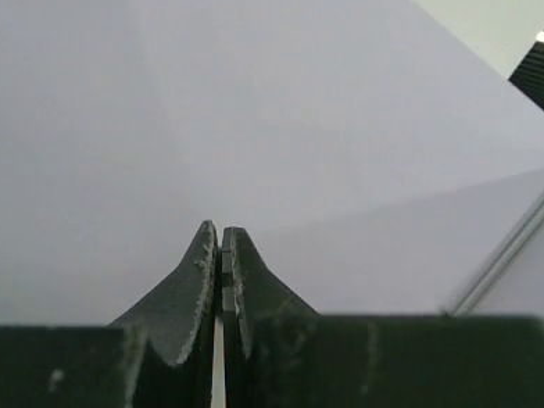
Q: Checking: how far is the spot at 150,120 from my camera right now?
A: 847mm
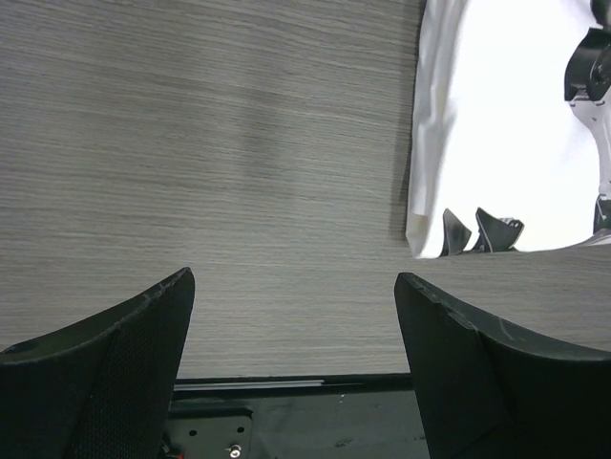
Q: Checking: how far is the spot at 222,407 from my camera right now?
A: 327mm
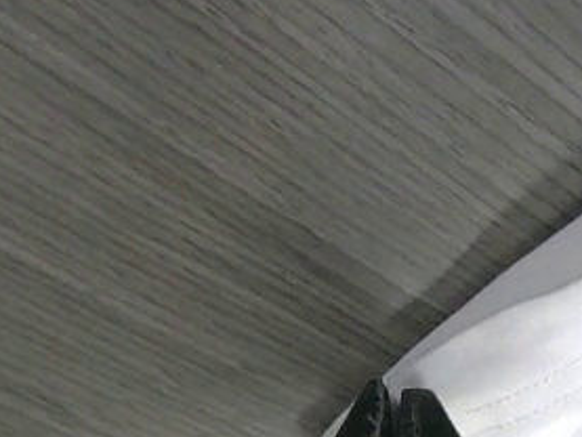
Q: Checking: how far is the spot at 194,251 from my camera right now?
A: 147mm
